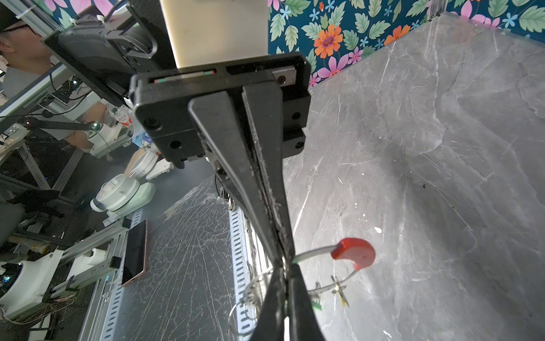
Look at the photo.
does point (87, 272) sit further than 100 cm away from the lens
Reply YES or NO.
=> NO
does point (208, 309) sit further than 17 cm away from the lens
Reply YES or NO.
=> YES
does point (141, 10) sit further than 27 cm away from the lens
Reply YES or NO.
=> NO
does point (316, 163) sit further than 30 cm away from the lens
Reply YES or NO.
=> YES
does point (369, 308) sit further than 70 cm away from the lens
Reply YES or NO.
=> NO
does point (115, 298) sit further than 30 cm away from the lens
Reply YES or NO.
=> YES
